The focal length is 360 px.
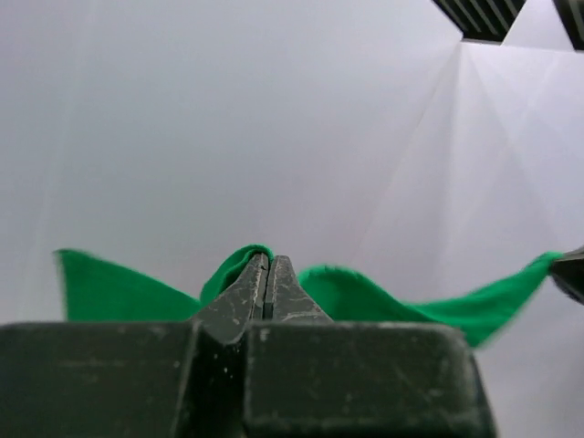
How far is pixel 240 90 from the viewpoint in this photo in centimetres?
66.3

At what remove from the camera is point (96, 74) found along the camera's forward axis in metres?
0.518

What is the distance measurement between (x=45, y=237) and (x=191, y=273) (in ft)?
0.953

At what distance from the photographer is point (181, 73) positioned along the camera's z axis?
588mm

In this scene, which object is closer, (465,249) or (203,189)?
(203,189)

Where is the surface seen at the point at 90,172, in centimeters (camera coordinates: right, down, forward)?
(-31.3, -8.0, 57.3)

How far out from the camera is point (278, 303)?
0.302 ft

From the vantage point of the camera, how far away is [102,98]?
1.761ft

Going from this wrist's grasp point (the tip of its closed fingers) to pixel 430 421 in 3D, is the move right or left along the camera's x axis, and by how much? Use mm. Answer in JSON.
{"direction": "right", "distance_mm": 17}

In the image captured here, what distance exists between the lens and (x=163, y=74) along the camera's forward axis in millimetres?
573

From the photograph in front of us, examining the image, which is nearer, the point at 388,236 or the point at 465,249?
the point at 465,249

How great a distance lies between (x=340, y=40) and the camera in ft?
2.444

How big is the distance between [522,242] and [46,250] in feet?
3.136

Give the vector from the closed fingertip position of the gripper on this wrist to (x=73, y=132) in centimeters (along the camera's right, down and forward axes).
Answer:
(-31.3, -15.2, 38.4)

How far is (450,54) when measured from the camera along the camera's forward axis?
0.971m

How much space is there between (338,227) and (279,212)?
0.234 m

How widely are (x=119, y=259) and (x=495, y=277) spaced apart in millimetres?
823

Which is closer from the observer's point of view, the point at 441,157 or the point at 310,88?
the point at 310,88

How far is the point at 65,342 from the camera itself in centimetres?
3.4

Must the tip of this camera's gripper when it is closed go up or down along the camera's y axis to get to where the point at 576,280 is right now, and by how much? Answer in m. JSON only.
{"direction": "down", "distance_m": 0.047}

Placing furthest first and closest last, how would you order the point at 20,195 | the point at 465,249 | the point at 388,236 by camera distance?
the point at 388,236 → the point at 465,249 → the point at 20,195

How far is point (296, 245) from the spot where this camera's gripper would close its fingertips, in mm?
796

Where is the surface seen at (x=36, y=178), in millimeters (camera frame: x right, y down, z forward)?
(-372, -66, 531)

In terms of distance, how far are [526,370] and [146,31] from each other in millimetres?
980

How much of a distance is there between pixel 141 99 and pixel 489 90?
826mm

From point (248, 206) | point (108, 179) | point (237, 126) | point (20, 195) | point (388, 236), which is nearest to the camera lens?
point (20, 195)

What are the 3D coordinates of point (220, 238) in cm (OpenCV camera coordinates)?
(-14.2, 3.5, 78.8)
